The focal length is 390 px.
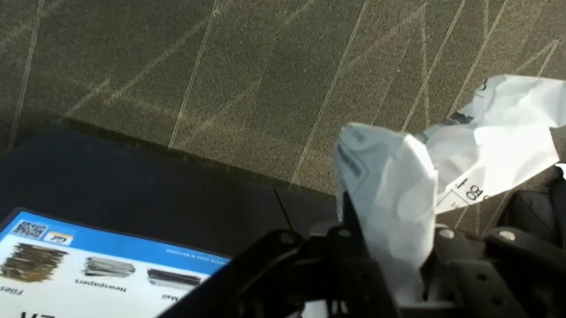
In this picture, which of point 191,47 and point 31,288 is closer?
point 31,288

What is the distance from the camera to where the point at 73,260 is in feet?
1.355

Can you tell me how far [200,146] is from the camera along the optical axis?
90.6 centimetres

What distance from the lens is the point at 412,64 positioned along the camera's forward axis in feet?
3.003

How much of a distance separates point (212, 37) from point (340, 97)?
0.320m

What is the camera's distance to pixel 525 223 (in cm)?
100.1

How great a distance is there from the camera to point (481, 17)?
2.949 feet

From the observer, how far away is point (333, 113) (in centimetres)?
93.0

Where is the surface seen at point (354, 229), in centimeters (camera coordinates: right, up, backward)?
(2.3, -2.3, -12.6)

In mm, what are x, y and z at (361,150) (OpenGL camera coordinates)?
(28, 3, -137)

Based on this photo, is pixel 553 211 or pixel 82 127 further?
pixel 553 211

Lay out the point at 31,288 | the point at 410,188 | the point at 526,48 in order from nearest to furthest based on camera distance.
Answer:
the point at 410,188, the point at 31,288, the point at 526,48

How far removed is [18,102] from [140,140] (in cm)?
24.3

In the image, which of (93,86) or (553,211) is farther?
(553,211)

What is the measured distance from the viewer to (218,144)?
0.912m

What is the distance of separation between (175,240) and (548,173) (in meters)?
1.041

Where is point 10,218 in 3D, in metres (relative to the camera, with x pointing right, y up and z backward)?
(-0.307, -0.067, -0.446)

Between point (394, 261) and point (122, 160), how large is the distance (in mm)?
690

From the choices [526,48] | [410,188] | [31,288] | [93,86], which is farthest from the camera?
[526,48]

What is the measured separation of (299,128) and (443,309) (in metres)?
0.848

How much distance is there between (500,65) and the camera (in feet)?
3.107

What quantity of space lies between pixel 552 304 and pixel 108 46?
86.5cm

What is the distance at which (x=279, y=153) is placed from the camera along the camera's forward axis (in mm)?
944
